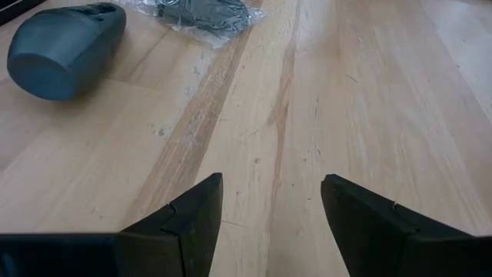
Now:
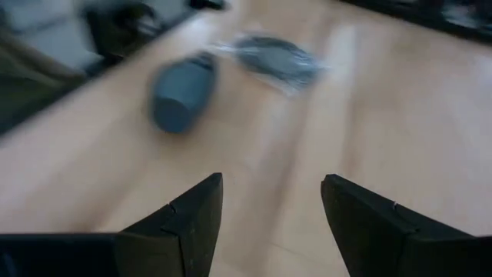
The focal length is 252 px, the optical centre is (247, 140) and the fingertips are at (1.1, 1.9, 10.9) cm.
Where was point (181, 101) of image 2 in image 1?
[57, 60]
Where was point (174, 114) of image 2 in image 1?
[48, 76]
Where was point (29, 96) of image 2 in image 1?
out of view
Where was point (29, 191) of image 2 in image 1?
out of view
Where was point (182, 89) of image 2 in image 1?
[57, 45]
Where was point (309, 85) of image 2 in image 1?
[242, 35]
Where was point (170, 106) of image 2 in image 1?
[41, 66]
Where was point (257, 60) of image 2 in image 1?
[177, 10]
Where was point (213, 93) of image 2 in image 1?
[118, 49]
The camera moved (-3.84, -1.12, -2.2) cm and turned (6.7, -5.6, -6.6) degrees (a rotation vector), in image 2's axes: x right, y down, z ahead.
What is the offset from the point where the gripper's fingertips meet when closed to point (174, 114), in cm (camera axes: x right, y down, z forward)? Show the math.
Same point in image 1: (48, 76)
Lens distortion: small
Corrected for the turn = (48, 76) rotated by (-6.7, 5.6, 6.6) degrees = (96, 91)
Parallax in x = 96 - 174 = -78 px
Pixels from centre = 96 - 247 = -151 px
Depth = (focal length * move right - pixels from centre * move ahead) / parallax = (252 * (-3.84) - (-151) * (-2.2)) / (-78) = (-967.68 - 332.2) / (-78) = -1299.88 / (-78) = 16.7 cm
Right of the camera = (x - centre x) * depth / focal length = (174 - 247) * 16.7 / 252 = -4.8 cm
Down from the camera = (y - centre y) * depth / focal length = (114 - 140) * 16.7 / 252 = -1.7 cm
From the fingertips = (right, down, depth) - fingertips = (-4.8, -1.7, 16.7) - (1.1, 1.9, 10.9) = (-5.9, -3.6, 5.8) cm
Would the fingertips close on that exact spot? no
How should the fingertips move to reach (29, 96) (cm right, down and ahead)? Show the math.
Same point in image 1: out of view, so can't triangulate
Depth: about 18.8 cm
Right of the camera: about -16.5 cm
Down from the camera: about -3.3 cm
From the fingertips = (right, down, depth) - fingertips = (-16.5, -3.3, 18.8) - (1.1, 1.9, 10.9) = (-17.6, -5.2, 7.9) cm
Would the fingertips close on that exact spot? no
